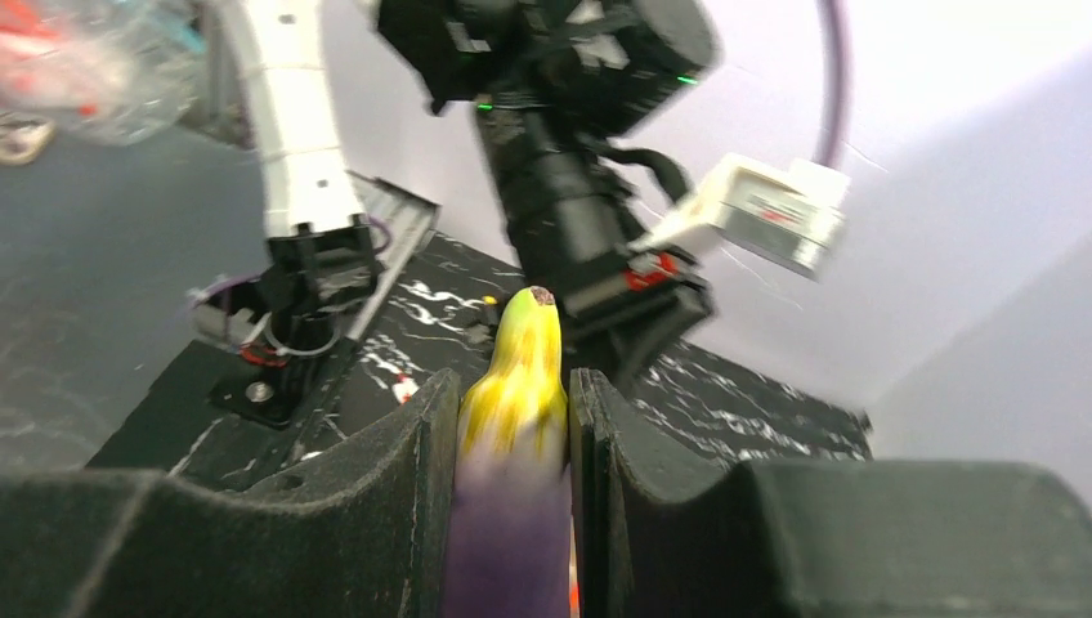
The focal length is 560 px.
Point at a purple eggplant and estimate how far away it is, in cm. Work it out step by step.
Pixel: (513, 502)
Opposite edges: (459, 451), (564, 453)
Size in the image = sqrt((564 - 459)^2 + (453 - 451)^2) = 105 px
Real size ≈ 2.4 cm
Depth = focal length * real size / size in the image = 560 * 2.4 / 105 = 12.8 cm
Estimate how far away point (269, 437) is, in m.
0.47
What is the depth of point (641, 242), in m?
0.22
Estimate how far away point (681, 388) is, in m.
0.73
